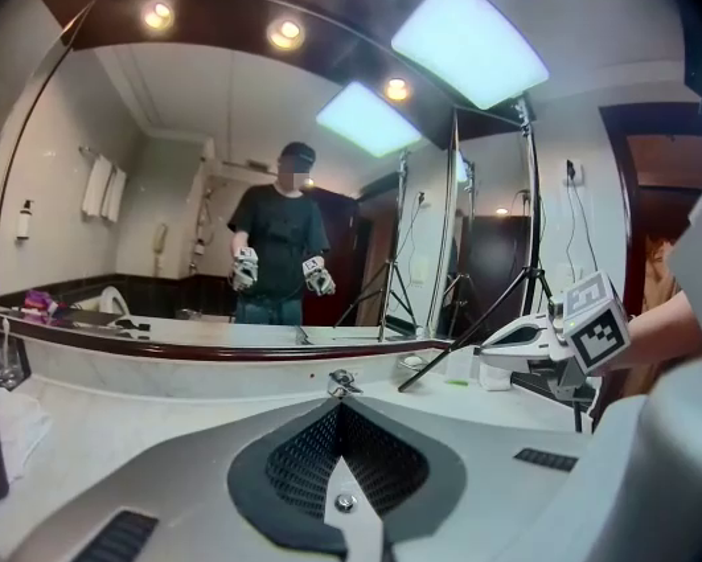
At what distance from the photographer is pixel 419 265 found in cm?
112.6

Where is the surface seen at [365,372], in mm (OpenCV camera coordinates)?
(44, 264, 541)

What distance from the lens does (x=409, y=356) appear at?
24.33 inches

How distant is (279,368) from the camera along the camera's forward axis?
1.342 ft

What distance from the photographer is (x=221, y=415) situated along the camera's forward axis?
302 mm

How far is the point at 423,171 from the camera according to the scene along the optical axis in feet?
3.804

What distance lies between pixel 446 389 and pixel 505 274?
24.32 inches

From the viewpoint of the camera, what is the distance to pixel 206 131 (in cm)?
124.4

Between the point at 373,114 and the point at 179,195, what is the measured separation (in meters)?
1.566

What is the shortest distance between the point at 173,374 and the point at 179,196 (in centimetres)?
165.8

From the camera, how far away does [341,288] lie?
2029 mm

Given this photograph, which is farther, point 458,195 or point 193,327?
point 458,195

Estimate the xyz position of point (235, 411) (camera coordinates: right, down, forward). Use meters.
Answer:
(-0.238, 0.272, 0.326)

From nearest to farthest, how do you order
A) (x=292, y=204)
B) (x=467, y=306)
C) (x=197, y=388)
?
(x=197, y=388), (x=467, y=306), (x=292, y=204)

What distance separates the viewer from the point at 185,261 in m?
1.435

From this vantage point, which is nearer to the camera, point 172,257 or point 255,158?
point 172,257

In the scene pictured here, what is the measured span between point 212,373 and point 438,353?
71.3 cm

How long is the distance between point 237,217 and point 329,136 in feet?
3.681

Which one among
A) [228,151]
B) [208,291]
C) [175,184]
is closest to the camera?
[175,184]

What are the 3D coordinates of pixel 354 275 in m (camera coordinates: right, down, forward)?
(0.043, -0.058, 2.133)

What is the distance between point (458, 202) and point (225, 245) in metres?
2.036

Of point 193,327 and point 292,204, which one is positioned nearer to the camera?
point 193,327

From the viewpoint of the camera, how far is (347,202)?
6.496 ft
